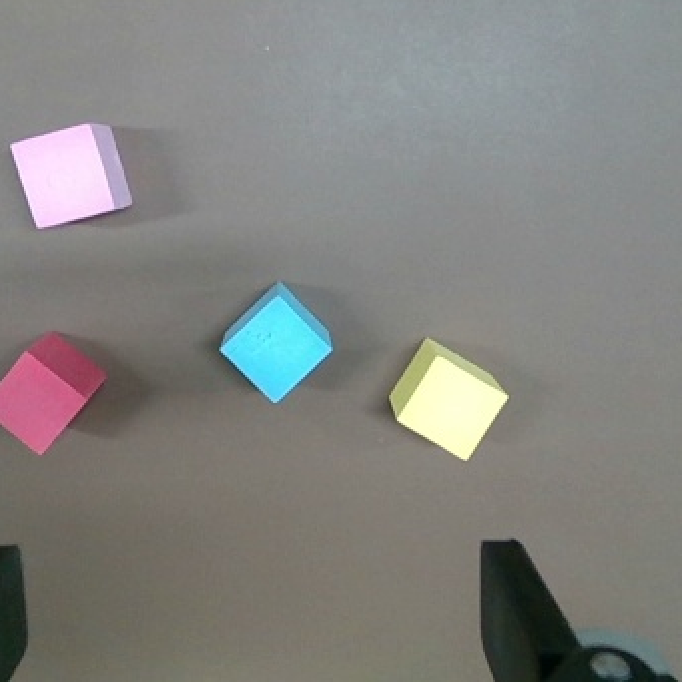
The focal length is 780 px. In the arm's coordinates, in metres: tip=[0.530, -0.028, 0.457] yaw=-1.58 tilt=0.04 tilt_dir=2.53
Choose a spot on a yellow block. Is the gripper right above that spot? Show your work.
Yellow block: pixel (446, 398)
Where the gripper would land: (300, 257)
Gap right in the image ≈ 0.108 m
Gap up in the image ≈ -0.099 m
Image right, in the arm's axes = (cos(yaw), sin(yaw)) = (cos(-1.58), sin(-1.58)) = (-0.009, -1.000)
Image up, in the arm's axes = (-sin(yaw), cos(yaw)) = (1.000, -0.009)
Move = gap right · image right + gap up · image up = 0.108 · (-0.009, -1.000) + (-0.099) · (1.000, -0.009) = (-0.100, -0.107) m
Target = tip + move = (0.530, -0.028) + (-0.100, -0.107) = (0.430, -0.135) m
Distance to move = √((-0.100)² + (-0.107)²) = 0.146 m
Lined up (within 0.02 m)? 0.146 ≥ 0.02, so no
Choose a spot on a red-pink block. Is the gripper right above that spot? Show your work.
Red-pink block: pixel (53, 378)
Where the gripper would land: (300, 257)
Gap right in the image ≈ -0.183 m
Gap up in the image ≈ -0.079 m
Image right, in the arm's axes = (cos(yaw), sin(yaw)) = (cos(-1.58), sin(-1.58)) = (-0.009, -1.000)
Image up, in the arm's axes = (-sin(yaw), cos(yaw)) = (1.000, -0.009)
Move = gap right · image right + gap up · image up = -0.183 · (-0.009, -1.000) + (-0.079) · (1.000, -0.009) = (-0.077, 0.184) m
Target = tip + move = (0.530, -0.028) + (-0.077, 0.184) = (0.453, 0.156) m
Distance to move = √((-0.077)² + 0.184²) = 0.199 m
Lined up (within 0.02 m)? 0.199 ≥ 0.02, so no
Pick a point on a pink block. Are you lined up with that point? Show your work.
Pink block: pixel (71, 167)
Where the gripper would land: (300, 257)
Gap right in the image ≈ -0.160 m
Gap up in the image ≈ 0.075 m
Image right, in the arm's axes = (cos(yaw), sin(yaw)) = (cos(-1.58), sin(-1.58)) = (-0.009, -1.000)
Image up, in the arm's axes = (-sin(yaw), cos(yaw)) = (1.000, -0.009)
Move = gap right · image right + gap up · image up = -0.160 · (-0.009, -1.000) + 0.075 · (1.000, -0.009) = (0.076, 0.159) m
Target = tip + move = (0.530, -0.028) + (0.076, 0.159) = (0.606, 0.131) m
Distance to move = √(0.076² + 0.159²) = 0.176 m
Lined up (within 0.02 m)? 0.176 ≥ 0.02, so no
